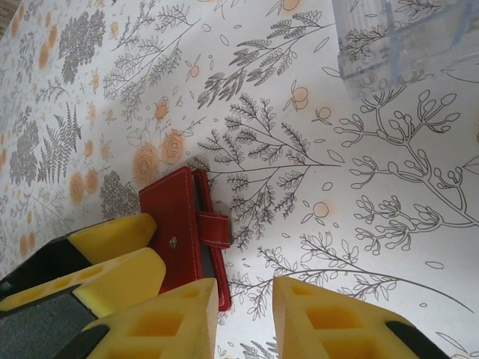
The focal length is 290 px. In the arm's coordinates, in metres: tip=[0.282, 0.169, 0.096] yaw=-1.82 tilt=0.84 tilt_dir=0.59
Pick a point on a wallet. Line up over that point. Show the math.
Wallet: at (190, 238)
Going straight down, the gripper lands at: (341, 254)
Error right in the picture ≈ -0.094 m
Error up in the picture ≈ 0.005 m
Picture right, in the arm's axes = (cos(yaw), sin(yaw)) = (cos(-1.82), sin(-1.82)) = (-0.247, -0.969)
Picture up, in the arm's axes = (-sin(yaw), cos(yaw)) = (0.969, -0.247)
Move = error right × picture right + error up × picture up = -0.094 × (-0.247, -0.969) + 0.005 × (0.969, -0.247) = (0.028, 0.090) m
Goal = tip + move = (0.282, 0.169) + (0.028, 0.090) = (0.310, 0.259) m
Length of the move = √(0.028² + 0.090²) = 0.094 m
Lined up already (within 0.02 m)? 0.094 ≥ 0.02, so no
